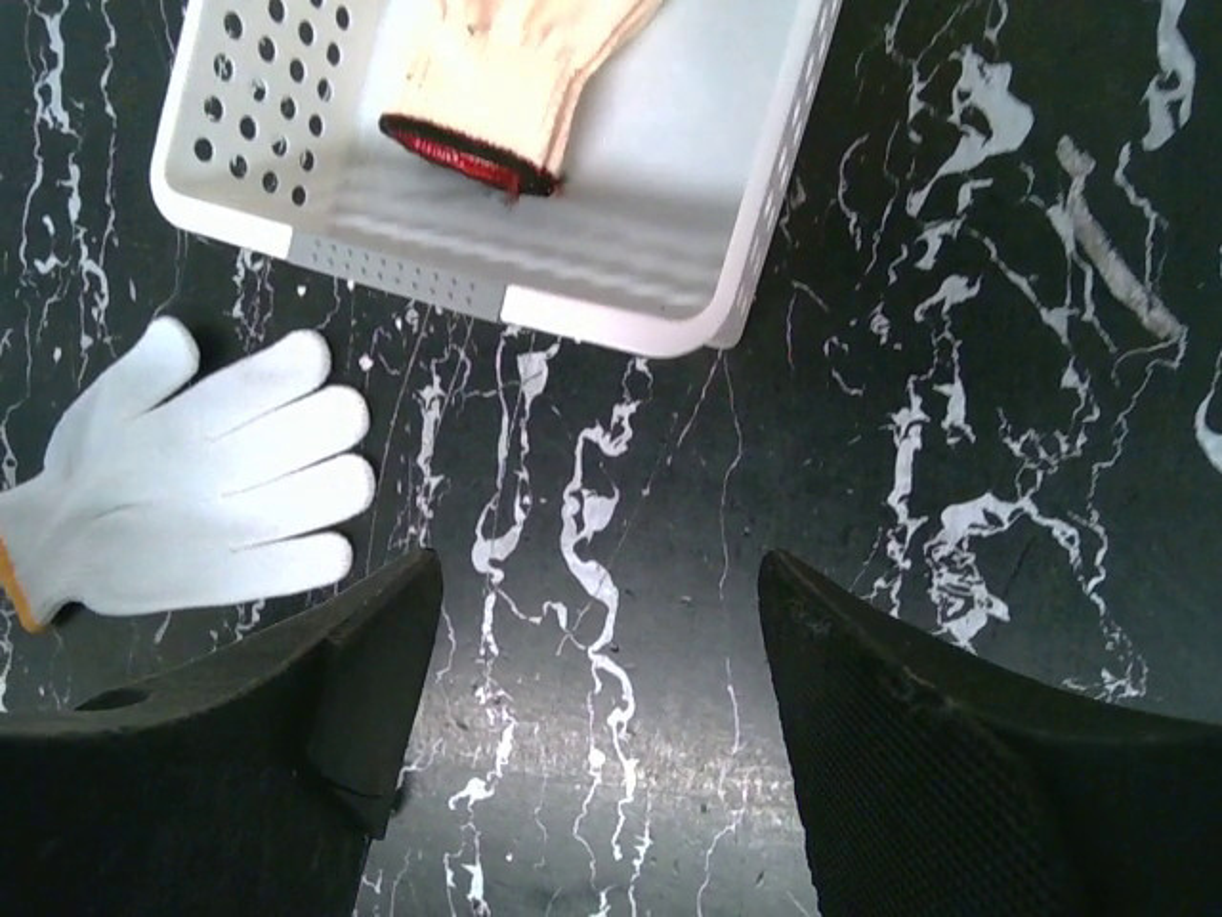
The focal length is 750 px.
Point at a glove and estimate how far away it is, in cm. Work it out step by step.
Pixel: (172, 505)
Edge pixels: (160, 319), (198, 607)
Apparent size = √((198 - 160)² + (607 - 319)²) = 290 px
True size ≈ 13.6 cm
Depth = focal length × true size / apparent size = 750 × 13.6 / 290 = 35.2 cm
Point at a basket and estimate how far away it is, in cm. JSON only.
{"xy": [273, 161], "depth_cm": 29.4}
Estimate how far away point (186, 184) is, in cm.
26.0
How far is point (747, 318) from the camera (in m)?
0.279
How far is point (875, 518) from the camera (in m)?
0.266
